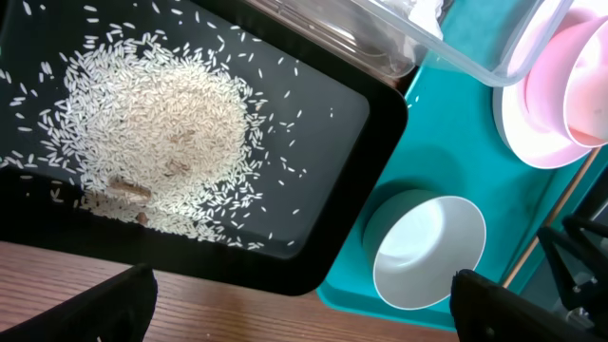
> Is the bowl at (425,229) located on the left relative to the gripper in this image? Write 1 for yes and 0 for no.
0
> State the lateral offset of the black tray at (347,141) with respect to the gripper tips. Measure in centimeters. Answer in a sentence.
The side offset from the fingertips to the black tray at (347,141) works out to 3.8 cm to the right.
> what's the forward distance to the black tray at (347,141) from the fingertips along the approach axis
Measure in centimeters. Answer in a sentence.
In the pointing direction, the distance still to close between the jaws and the black tray at (347,141) is 18.6 cm.
> What forward advance puts the fingertips level with the bowl at (425,229) in centimeters? Answer in a sentence.
Along the gripper's pointing direction, the bowl at (425,229) lies ahead of the fingertips by 19.7 cm.
